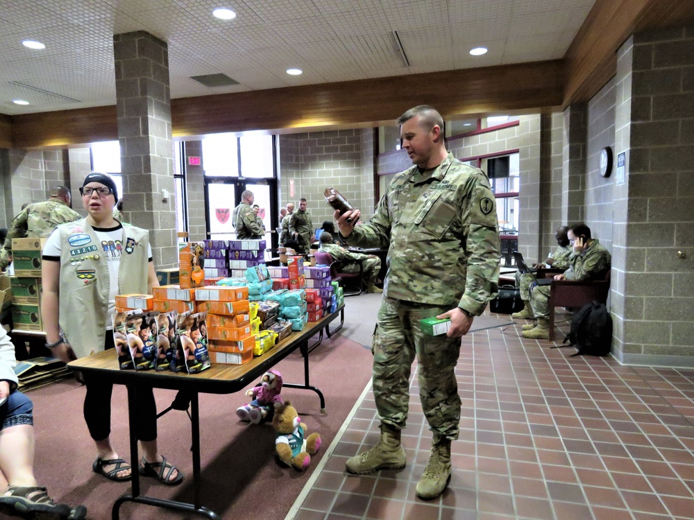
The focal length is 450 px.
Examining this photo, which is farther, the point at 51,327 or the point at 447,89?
the point at 447,89

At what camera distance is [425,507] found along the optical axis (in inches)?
78.3

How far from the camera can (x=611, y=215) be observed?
15.8 ft

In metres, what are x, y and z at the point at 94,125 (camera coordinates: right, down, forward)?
(-4.49, -2.40, 7.94)

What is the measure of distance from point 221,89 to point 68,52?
2.11m

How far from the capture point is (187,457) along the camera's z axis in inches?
97.0

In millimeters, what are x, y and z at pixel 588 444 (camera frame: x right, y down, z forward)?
(1371, 1045, 2537)

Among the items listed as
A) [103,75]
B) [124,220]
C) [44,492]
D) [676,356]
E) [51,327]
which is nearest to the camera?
[44,492]

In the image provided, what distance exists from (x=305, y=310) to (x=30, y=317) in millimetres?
2890

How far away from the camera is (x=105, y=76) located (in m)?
6.25

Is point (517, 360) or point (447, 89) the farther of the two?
point (447, 89)

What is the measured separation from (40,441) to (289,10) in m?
4.10

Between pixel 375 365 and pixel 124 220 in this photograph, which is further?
pixel 124 220

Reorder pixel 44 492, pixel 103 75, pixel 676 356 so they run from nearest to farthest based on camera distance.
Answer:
pixel 44 492, pixel 676 356, pixel 103 75

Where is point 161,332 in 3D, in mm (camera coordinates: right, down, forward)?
(-721, 282, 1737)

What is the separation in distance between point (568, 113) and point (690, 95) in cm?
244

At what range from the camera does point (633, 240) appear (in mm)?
3828

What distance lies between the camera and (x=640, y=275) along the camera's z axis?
3832 millimetres

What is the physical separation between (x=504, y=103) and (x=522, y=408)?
14.8 feet

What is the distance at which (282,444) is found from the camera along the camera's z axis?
7.66 feet

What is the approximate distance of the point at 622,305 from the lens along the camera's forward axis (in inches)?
154

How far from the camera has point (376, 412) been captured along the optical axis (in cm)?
299

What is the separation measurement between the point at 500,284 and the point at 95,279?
5.69 m
